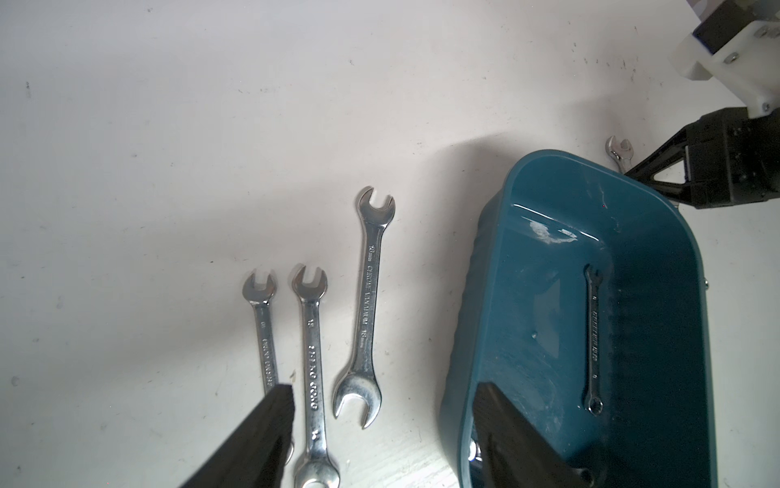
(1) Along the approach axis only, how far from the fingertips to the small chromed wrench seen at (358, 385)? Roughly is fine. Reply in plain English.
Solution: About 7 cm, forward only.
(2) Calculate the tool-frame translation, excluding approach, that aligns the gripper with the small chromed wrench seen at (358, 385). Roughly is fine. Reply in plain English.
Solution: Shift 2 cm left and 9 cm down.
